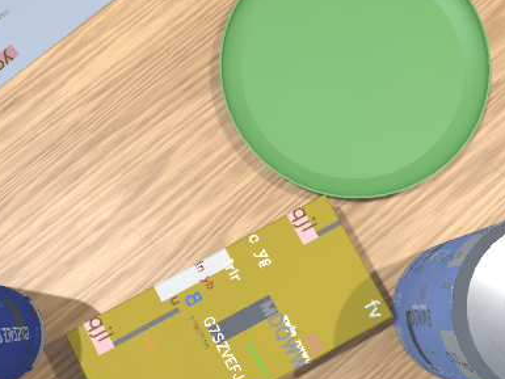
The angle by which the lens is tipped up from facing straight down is 11°.
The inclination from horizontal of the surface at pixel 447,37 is 0°.
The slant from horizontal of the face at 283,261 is 0°.
